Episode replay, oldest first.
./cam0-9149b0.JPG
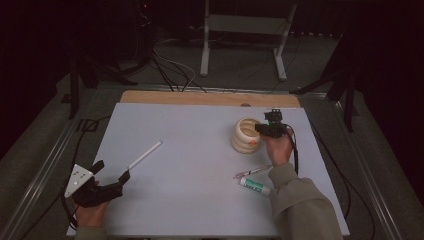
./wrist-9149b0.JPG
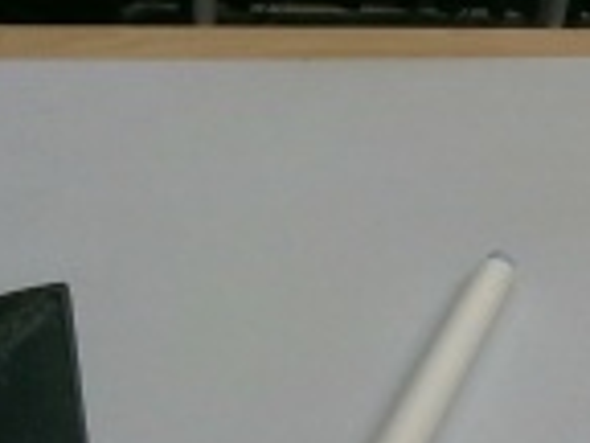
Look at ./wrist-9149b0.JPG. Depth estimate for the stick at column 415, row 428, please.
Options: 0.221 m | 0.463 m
0.221 m
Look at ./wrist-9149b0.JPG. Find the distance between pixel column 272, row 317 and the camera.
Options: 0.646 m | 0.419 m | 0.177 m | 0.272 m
0.272 m
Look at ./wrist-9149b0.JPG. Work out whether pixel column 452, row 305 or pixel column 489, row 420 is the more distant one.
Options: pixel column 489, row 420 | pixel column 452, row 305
pixel column 452, row 305
